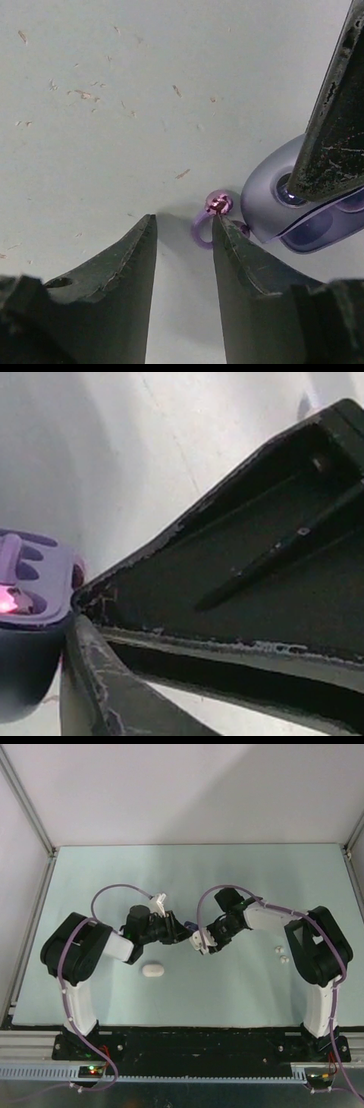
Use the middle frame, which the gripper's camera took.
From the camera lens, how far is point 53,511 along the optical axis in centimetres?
20.3

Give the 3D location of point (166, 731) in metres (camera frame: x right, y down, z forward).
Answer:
(-0.002, 0.022, 0.086)

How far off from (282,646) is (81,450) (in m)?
0.10

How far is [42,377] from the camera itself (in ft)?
0.68

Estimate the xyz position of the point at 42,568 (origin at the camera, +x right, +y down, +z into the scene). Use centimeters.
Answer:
(-2.7, 0.3, 12.9)

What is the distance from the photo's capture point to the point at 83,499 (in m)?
0.22

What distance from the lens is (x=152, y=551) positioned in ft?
0.60

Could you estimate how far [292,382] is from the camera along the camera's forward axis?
15.17 inches

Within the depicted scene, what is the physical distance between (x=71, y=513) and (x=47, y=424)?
29 millimetres

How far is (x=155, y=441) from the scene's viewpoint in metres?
0.26

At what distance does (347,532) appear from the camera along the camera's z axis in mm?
175

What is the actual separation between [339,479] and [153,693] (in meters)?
0.09

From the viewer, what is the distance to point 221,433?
1.000ft

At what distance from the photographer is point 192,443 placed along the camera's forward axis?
11.17 inches

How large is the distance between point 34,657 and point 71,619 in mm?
14

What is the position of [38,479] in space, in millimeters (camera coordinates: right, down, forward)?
(-43, -23, 199)
